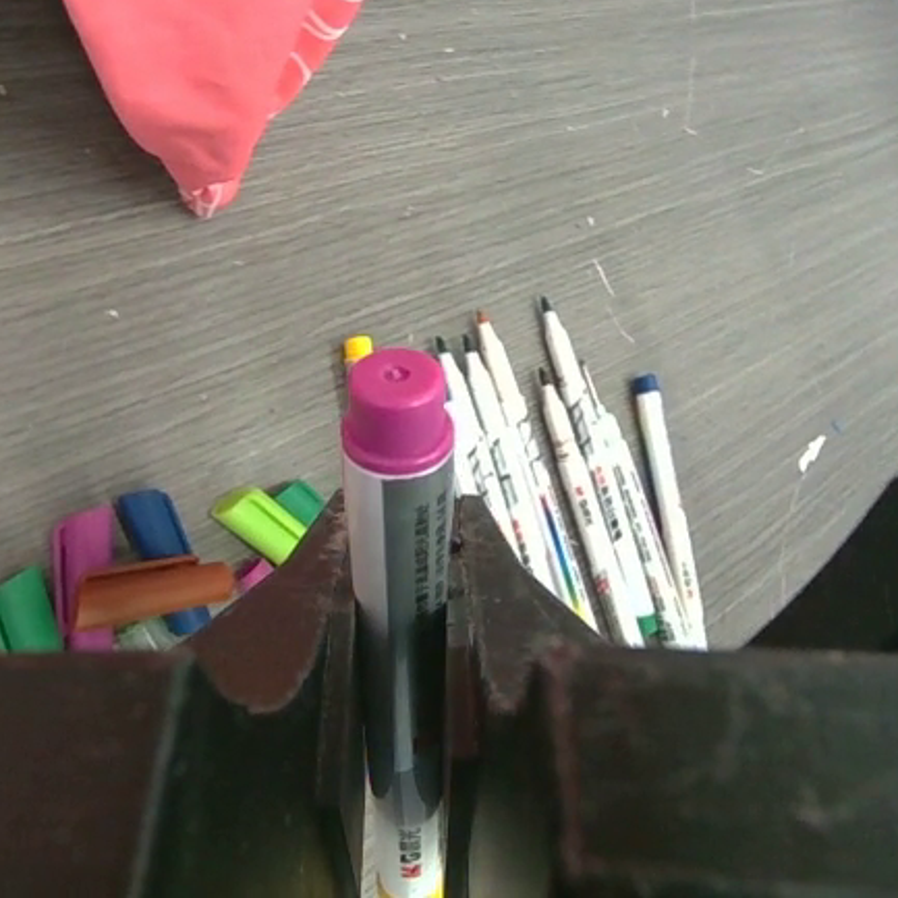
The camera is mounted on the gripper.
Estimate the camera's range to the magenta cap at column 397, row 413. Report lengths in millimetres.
It's roughly 89 mm from the lens.
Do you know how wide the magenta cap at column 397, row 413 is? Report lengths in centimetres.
1.1 cm, roughly.
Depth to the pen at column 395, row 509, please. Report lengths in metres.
0.094 m or so.
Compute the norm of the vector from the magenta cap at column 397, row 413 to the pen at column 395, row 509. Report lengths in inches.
About 0.4 in, straight-line.
